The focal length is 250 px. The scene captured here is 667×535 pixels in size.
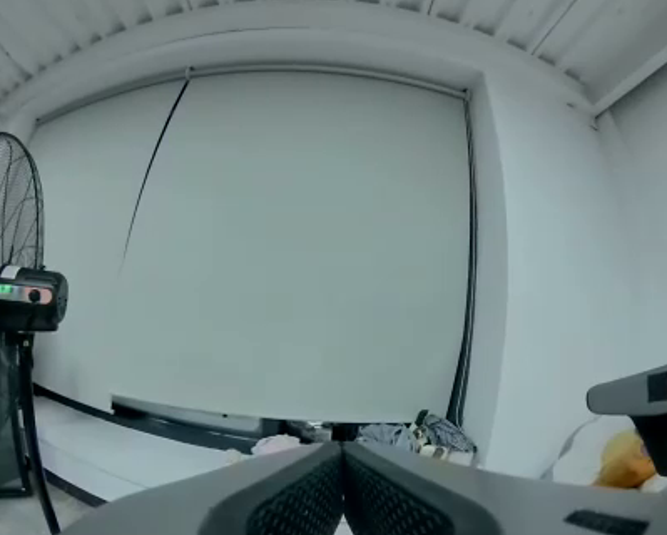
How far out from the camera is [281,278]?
3.628 feet

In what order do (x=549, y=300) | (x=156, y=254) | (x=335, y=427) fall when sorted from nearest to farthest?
1. (x=549, y=300)
2. (x=156, y=254)
3. (x=335, y=427)

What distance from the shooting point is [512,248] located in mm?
947

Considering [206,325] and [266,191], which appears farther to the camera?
[266,191]

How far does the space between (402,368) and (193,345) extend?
959 mm

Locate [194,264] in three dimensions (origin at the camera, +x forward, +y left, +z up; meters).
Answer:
(1.105, 0.640, 0.030)

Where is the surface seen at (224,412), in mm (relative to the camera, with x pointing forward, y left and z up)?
(959, 500, -628)

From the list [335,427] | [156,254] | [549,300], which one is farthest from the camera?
[335,427]

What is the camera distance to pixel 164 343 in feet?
3.325

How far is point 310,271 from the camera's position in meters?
1.119

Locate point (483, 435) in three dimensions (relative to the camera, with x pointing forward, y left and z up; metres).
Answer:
(0.801, -0.639, -0.680)

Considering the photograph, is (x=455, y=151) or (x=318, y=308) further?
(x=455, y=151)

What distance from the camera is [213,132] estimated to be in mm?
1294

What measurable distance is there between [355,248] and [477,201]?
71.6 cm

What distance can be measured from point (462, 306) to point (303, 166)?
1.032 metres

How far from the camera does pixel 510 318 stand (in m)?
0.871

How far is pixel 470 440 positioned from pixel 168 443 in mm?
1472

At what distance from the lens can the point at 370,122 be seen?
1.328 metres

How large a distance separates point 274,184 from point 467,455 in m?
1.448

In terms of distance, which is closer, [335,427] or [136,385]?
[136,385]

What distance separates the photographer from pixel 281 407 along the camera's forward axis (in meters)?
0.982

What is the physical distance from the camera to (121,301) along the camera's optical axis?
3.453 feet

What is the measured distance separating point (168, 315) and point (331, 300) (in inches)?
30.14
